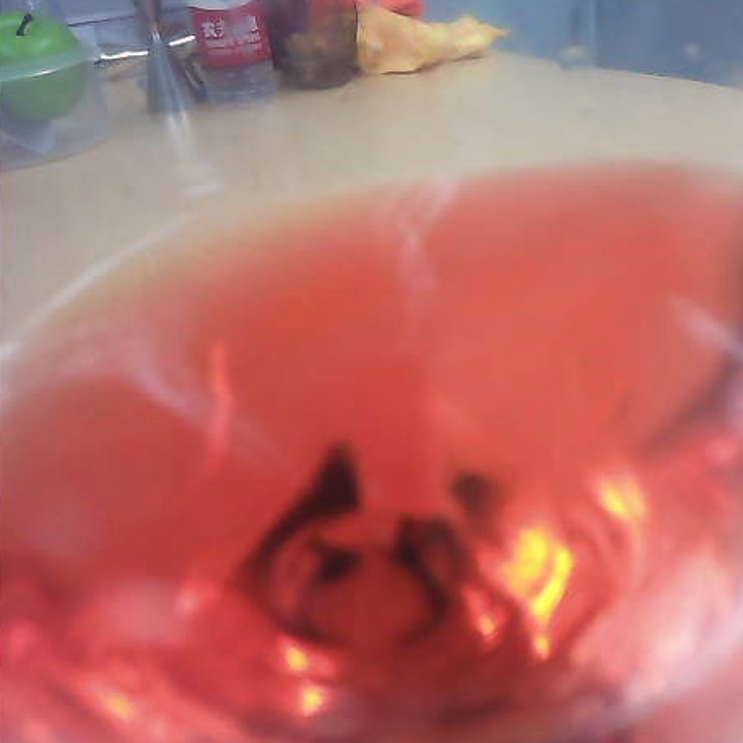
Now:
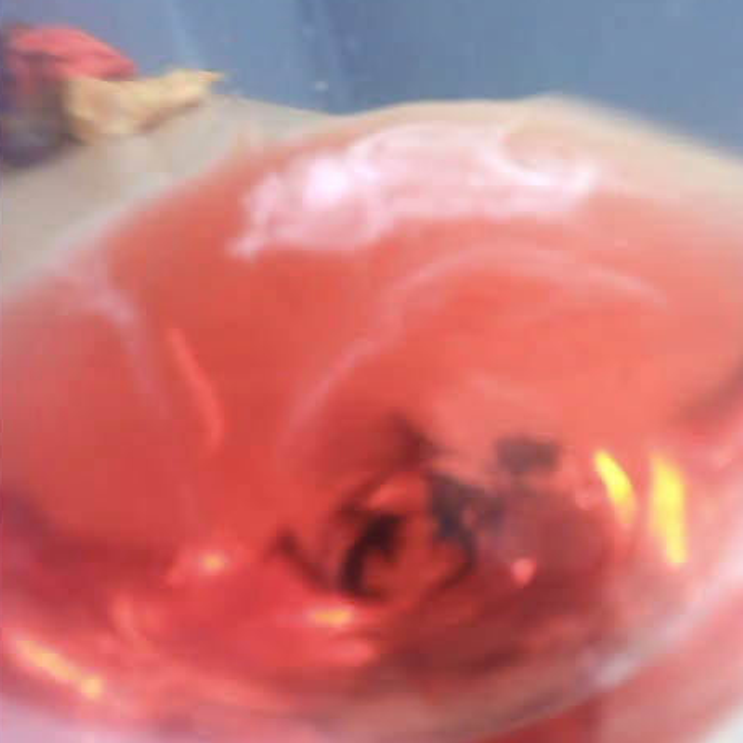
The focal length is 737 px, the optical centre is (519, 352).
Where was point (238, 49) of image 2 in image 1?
[523, 5]
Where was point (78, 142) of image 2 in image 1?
[357, 70]
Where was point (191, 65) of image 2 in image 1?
[481, 18]
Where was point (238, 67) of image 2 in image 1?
[519, 23]
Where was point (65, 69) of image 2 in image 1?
[364, 2]
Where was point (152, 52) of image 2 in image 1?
[442, 0]
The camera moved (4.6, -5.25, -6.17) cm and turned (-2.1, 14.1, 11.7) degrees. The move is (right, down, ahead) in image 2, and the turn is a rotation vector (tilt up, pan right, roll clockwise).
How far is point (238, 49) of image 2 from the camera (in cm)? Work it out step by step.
Match in image 1: (523, 5)
Lens distortion: small
Without the rotation = (523, 5) rotated by (2.1, -14.1, -11.7) degrees = (259, -18)
Parallax in y = -18 − 49 = -67 px
Pixels from centre = -18 − 352 = -370 px
Depth = (focal length × move down − pixels from centre × move ahead) ÷ parallax = (737 × (-5.25) − (-370) × (-6.17)) ÷ (-67) = (-3869.25 − 2282.9) ÷ (-67) = -6152.15 ÷ (-67) = 91.8 cm
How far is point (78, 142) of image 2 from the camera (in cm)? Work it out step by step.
Match in image 1: (357, 70)
Lens distortion: small
Without the rotation = (357, 70) rotated by (2.1, -14.1, -11.7) degrees = (82, 71)
Parallax in y = 71 − 142 = -71 px
Pixels from centre = 71 − 352 = -281 px
Depth = (focal length × move down − pixels from centre × move ahead) ÷ parallax = (737 × (-5.25) − (-281) × (-6.17)) ÷ (-71) = (-3869.25 − 1733.77) ÷ (-71) = -5603.02 ÷ (-71) = 78.9 cm
